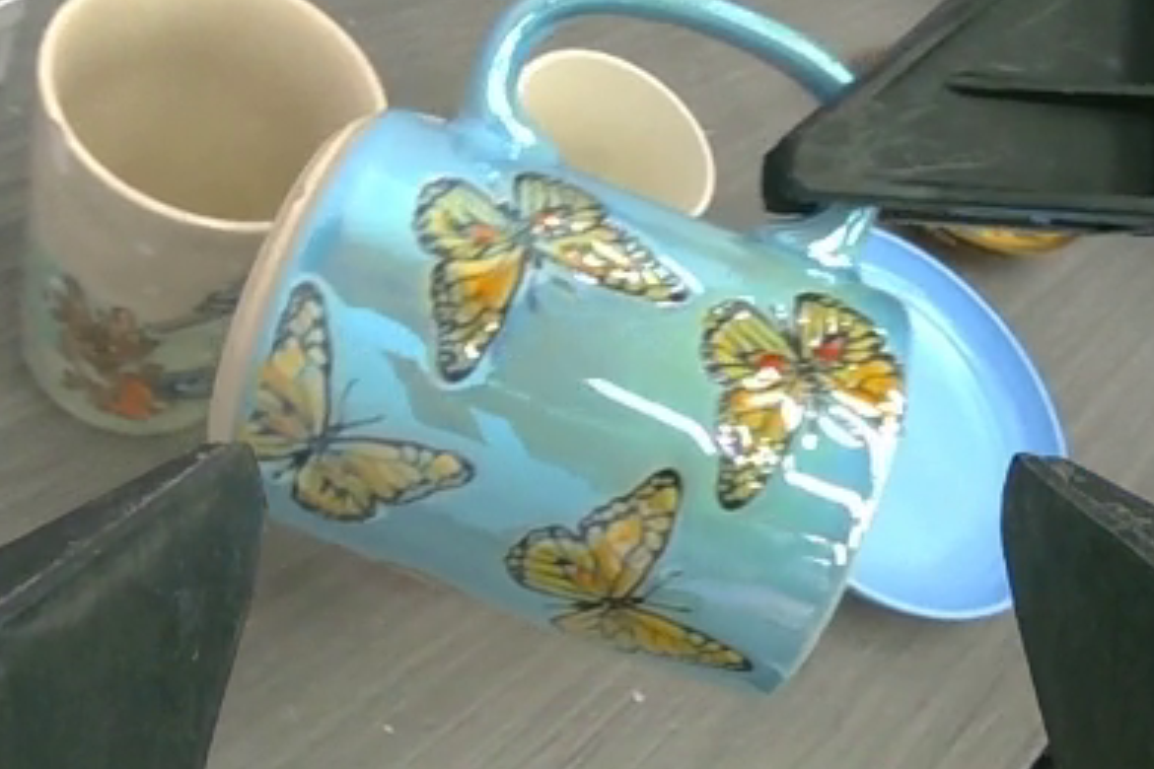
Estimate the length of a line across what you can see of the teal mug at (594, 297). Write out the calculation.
Actual span ≈ 11.1 cm
Edge pixels: (299, 182), (900, 417)
Span in pixels = √((900 - 299)² + (417 - 182)²) = 645 px
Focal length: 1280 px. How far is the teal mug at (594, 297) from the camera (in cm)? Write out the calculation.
Distance from the camera = focal length × actual span / span in pixels = 1280 × 11.1 / 645 = 22.0 cm
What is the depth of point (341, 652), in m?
0.423
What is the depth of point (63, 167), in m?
0.321
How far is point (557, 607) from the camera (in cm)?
22.5
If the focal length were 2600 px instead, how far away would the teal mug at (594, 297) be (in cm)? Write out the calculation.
Distance from the camera = focal length × actual span / span in pixels = 2600 × 11.1 / 645 = 44.7 cm
